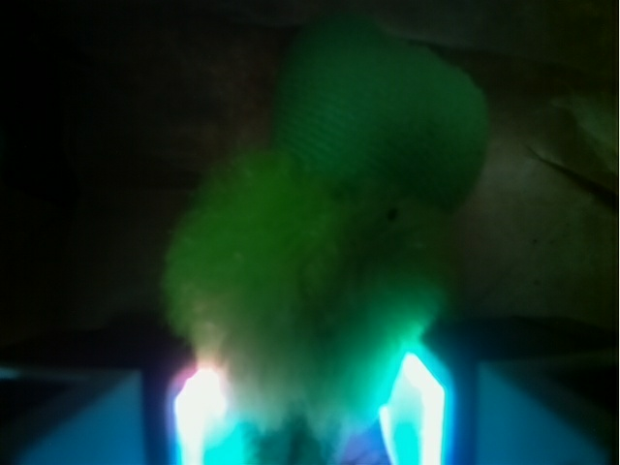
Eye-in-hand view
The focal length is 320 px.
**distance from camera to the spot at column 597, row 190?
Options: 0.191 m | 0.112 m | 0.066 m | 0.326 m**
0.066 m

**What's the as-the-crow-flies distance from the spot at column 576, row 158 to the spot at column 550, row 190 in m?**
0.009 m

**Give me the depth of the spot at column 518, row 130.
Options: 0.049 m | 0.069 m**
0.069 m

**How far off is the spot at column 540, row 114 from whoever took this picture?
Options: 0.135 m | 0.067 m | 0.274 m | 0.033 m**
0.067 m

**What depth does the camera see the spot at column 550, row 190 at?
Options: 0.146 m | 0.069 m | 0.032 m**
0.069 m

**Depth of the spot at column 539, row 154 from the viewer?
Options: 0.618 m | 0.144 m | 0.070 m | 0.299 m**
0.070 m

